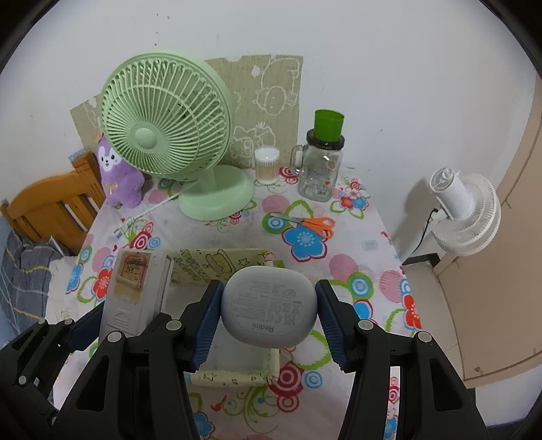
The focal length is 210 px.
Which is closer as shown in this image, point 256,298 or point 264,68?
point 256,298

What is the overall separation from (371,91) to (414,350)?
52.2 cm

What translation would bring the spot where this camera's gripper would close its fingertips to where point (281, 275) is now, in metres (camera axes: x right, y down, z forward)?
(0.005, -0.014, -0.021)

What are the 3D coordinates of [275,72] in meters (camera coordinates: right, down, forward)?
(0.013, -0.329, 0.340)

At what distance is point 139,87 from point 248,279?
0.245 metres

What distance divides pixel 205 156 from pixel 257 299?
0.766 ft

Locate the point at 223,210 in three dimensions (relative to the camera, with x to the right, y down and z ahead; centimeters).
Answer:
(-9.2, -4.3, 41.0)

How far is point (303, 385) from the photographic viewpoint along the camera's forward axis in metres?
0.223

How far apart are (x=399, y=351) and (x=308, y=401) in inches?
9.14

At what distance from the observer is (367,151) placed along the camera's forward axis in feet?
1.649

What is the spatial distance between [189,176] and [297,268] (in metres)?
0.234

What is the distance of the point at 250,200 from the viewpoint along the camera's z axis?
441 millimetres

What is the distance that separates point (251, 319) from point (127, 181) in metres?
0.468

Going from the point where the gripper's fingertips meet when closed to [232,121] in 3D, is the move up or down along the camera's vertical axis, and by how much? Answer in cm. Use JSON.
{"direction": "up", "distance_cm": 17.8}

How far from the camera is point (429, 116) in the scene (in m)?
0.392

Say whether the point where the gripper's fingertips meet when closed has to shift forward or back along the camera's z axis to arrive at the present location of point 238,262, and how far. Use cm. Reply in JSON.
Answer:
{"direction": "forward", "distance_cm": 12.7}

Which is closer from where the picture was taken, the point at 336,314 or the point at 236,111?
the point at 336,314

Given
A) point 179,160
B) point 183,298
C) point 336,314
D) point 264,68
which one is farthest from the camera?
point 264,68

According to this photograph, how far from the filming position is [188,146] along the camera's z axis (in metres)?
0.238

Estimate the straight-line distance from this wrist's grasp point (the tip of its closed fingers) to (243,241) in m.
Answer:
0.251

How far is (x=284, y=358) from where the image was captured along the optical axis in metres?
0.249

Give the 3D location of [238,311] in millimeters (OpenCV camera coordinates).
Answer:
(-16, 40, 100)

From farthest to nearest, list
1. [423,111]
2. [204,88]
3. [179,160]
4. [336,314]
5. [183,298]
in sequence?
[423,111] > [183,298] > [179,160] > [204,88] > [336,314]

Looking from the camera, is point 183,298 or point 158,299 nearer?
point 158,299

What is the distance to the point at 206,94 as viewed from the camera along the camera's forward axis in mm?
194

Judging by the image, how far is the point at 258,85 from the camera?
0.362 meters

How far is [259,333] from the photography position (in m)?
0.095
